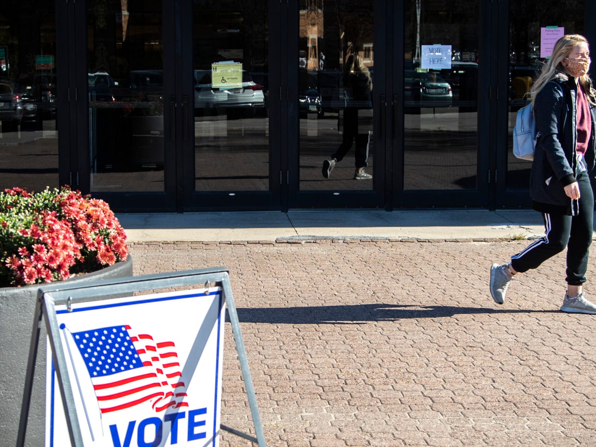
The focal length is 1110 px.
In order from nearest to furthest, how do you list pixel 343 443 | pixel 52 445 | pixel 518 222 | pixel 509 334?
1. pixel 52 445
2. pixel 343 443
3. pixel 509 334
4. pixel 518 222

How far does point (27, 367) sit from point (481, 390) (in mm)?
3026

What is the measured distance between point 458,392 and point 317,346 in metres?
1.28

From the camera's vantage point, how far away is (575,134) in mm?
7824

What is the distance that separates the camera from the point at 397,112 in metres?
12.6

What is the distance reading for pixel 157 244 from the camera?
35.4 ft

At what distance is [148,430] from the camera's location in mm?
3916

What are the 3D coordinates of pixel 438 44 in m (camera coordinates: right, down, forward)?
(1.58, -2.02, 12.56)

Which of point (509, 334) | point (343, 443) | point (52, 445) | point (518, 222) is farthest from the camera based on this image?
point (518, 222)

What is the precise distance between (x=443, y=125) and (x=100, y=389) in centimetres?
933

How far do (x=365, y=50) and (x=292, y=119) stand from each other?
3.67ft

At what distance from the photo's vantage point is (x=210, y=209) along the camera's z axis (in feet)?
41.4

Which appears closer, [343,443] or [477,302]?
[343,443]

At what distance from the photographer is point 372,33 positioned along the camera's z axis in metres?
12.5

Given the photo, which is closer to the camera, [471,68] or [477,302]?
[477,302]

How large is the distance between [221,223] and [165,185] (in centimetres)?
105

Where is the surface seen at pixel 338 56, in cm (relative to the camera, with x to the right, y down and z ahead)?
(45, -188, 1248)

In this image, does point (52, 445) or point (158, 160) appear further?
point (158, 160)

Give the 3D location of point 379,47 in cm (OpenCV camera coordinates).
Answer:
(91, -198, 1246)

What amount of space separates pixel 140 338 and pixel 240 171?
8.79 metres

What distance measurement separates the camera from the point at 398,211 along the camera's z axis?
12691 mm

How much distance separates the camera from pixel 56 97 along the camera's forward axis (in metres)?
12.3

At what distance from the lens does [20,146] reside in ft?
40.6
